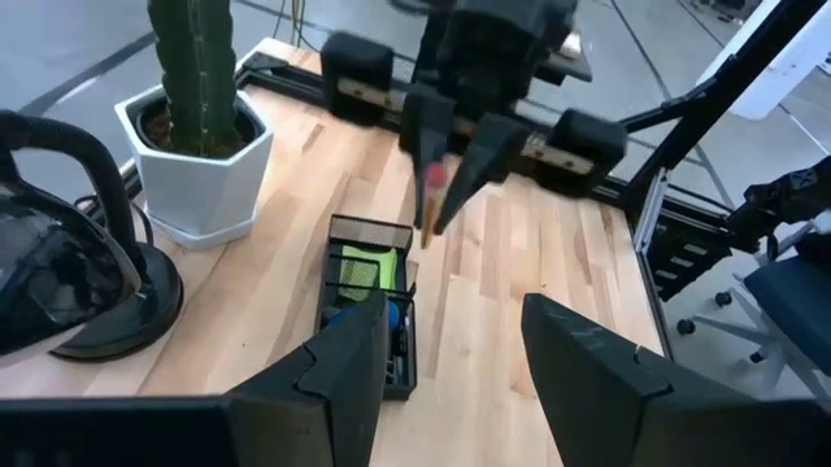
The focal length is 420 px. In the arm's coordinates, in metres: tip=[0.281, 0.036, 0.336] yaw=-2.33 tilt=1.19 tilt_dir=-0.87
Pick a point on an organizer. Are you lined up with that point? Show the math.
Organizer: at (369, 235)
Going straight down, the gripper lands: below the image
Gap right in the image ≈ 0.001 m
Gap up in the image ≈ 0.329 m
Image right, in the arm's axes = (cos(yaw), sin(yaw)) = (cos(-2.33), sin(-2.33)) = (-0.688, -0.725)
Image up, in the arm's axes = (-sin(yaw), cos(yaw)) = (0.725, -0.688)
Move = gap right × image right + gap up × image up = 0.001 × (-0.688, -0.725) + 0.329 × (0.725, -0.688) = (0.238, -0.227) m
Target = tip + move = (0.281, 0.036) + (0.238, -0.227) = (0.519, -0.191) m
Distance to move = √(0.238² + (-0.227)²) = 0.329 m
Lined up (within 0.02 m)? 0.329 ≥ 0.02, so no
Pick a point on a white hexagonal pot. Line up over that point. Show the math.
White hexagonal pot: at (201, 161)
Going straight down, the gripper lands: below the image
Gap right in the image ≈ -0.173 m
Gap up in the image ≈ 0.265 m
Image right, in the arm's axes = (cos(yaw), sin(yaw)) = (cos(-2.33), sin(-2.33)) = (-0.688, -0.725)
Image up, in the arm's axes = (-sin(yaw), cos(yaw)) = (0.725, -0.688)
Move = gap right × image right + gap up × image up = -0.173 × (-0.688, -0.725) + 0.265 × (0.725, -0.688) = (0.311, -0.057) m
Target = tip + move = (0.281, 0.036) + (0.311, -0.057) = (0.592, -0.021) m
Distance to move = √(0.311² + (-0.057)²) = 0.316 m
Lined up to begin with (within 0.02 m)? 0.316 ≥ 0.02, so no
